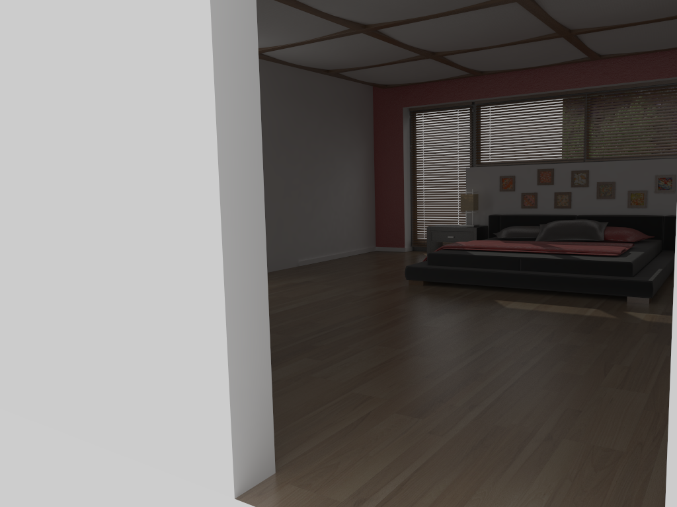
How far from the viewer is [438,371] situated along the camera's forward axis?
10.1 ft

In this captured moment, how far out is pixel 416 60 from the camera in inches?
256

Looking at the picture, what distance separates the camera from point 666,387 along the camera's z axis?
2.78 metres

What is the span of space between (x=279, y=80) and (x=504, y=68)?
2.70 metres

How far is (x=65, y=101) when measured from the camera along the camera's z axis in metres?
2.17

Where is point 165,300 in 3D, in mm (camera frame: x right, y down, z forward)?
(-580, 156, 1965)

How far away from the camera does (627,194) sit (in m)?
6.83

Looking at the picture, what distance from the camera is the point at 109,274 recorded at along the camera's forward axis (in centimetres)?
213

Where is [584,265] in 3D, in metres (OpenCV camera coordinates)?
(2.10, 0.10, 5.00)

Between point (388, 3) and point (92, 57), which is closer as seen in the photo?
point (92, 57)

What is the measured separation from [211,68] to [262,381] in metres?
1.01

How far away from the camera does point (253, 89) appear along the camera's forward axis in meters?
1.87

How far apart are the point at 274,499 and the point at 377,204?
7.20 meters

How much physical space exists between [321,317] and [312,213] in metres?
3.30

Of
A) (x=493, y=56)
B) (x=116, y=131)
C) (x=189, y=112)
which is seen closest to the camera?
(x=189, y=112)

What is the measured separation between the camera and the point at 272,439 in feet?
6.63

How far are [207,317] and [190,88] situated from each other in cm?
71

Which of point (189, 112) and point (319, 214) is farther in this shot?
point (319, 214)

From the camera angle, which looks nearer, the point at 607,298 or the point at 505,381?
the point at 505,381

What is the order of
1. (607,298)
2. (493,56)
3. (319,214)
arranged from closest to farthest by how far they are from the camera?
1. (607,298)
2. (493,56)
3. (319,214)

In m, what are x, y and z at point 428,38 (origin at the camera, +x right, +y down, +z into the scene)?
(0.83, -2.00, 5.46)

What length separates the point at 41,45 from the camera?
2216 millimetres

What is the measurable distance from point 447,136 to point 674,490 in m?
7.53
